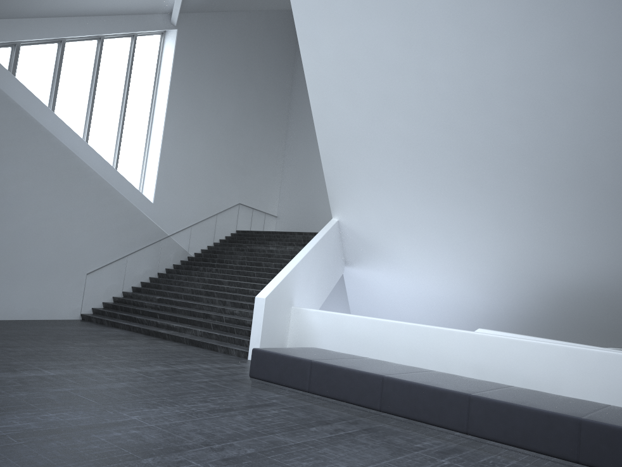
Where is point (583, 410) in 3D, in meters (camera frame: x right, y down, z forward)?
(2.92, 1.90, 5.99)

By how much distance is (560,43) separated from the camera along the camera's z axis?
8.75m

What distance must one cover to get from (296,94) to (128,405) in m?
21.6

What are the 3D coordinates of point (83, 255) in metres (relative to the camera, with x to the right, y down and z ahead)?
(-6.28, 0.59, 15.57)

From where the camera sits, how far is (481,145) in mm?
11234

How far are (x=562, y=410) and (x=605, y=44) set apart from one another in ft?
18.2

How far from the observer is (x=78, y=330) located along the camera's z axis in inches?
513

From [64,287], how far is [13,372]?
26.0ft

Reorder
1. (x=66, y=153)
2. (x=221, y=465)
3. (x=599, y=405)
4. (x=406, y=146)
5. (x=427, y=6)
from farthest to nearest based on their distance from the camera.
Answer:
(x=66, y=153), (x=406, y=146), (x=427, y=6), (x=599, y=405), (x=221, y=465)

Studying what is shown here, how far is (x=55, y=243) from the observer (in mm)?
14667

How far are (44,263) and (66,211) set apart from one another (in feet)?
4.92

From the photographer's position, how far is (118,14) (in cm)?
1615

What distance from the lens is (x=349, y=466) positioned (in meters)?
5.06

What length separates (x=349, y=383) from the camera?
23.9 ft

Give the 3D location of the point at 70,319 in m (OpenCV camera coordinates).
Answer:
(-6.52, 2.32, 15.29)

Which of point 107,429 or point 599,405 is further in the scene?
point 599,405

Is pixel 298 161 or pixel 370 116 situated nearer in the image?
pixel 370 116

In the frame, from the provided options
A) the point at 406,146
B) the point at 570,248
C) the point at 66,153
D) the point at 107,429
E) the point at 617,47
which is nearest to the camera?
the point at 107,429

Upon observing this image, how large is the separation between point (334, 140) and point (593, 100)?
263 inches

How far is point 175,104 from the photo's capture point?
1875 cm

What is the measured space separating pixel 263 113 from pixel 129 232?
937 centimetres

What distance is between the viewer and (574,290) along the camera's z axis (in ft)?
40.5

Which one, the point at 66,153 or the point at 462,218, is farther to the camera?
the point at 66,153
